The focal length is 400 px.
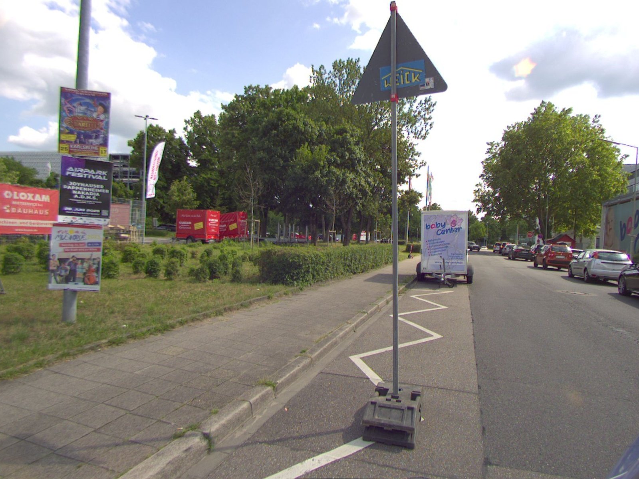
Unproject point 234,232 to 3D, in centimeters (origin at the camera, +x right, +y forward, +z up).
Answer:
(-631, 2970, 46)

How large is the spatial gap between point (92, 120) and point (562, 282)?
1634 cm

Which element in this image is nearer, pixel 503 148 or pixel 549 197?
pixel 549 197

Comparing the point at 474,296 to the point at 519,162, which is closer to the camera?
the point at 474,296

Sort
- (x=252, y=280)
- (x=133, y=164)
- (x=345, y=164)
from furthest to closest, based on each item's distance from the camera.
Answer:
(x=133, y=164) → (x=345, y=164) → (x=252, y=280)

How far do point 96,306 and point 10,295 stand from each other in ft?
6.57

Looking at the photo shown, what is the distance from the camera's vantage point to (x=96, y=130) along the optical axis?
535 cm

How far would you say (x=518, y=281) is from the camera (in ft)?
48.6

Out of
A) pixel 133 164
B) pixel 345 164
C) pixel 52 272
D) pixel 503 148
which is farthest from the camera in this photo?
pixel 133 164

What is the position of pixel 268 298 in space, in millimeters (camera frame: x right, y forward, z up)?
(-1065, 8315, -1182)

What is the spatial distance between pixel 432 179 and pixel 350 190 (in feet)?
125

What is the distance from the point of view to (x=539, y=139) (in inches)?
2095

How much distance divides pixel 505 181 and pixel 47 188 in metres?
59.9

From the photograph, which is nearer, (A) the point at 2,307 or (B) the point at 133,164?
(A) the point at 2,307

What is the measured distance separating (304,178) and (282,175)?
277cm

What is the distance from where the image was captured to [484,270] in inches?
790

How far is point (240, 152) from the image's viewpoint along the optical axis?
52.9 metres

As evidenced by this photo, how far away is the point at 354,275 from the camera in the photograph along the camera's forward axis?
14.3 metres

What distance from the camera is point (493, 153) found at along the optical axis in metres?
59.4

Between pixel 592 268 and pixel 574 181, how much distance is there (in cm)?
4557

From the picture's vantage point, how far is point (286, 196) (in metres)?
33.5

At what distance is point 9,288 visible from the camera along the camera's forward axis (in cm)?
763

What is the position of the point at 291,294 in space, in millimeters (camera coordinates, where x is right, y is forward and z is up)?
(-638, 9091, -1212)
